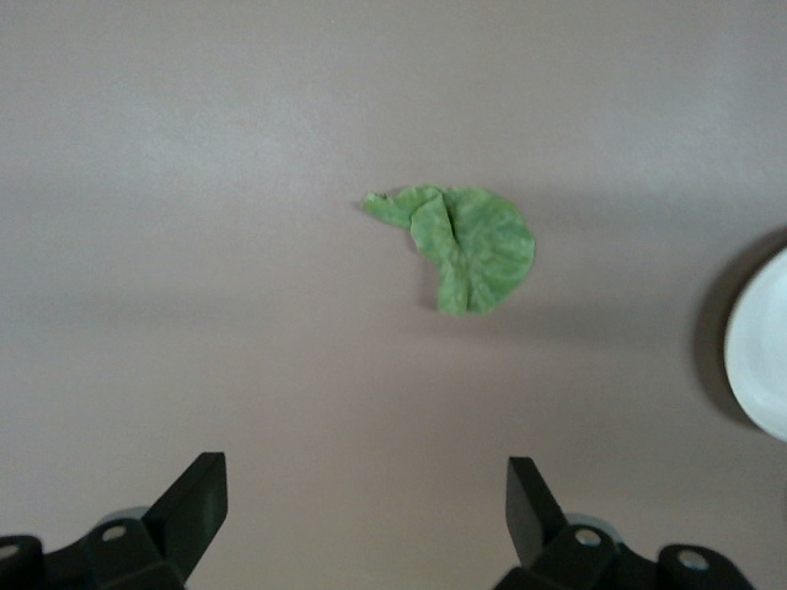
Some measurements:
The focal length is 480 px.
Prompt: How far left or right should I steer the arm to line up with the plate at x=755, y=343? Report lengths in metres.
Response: 0.320 metres right.

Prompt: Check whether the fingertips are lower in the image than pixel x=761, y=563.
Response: No.

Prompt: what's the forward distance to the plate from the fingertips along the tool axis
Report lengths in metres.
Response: Roughly 0.247 metres.

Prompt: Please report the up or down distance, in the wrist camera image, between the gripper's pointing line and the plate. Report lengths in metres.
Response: 0.003 metres up.

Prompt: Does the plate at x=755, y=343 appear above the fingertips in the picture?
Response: Yes.

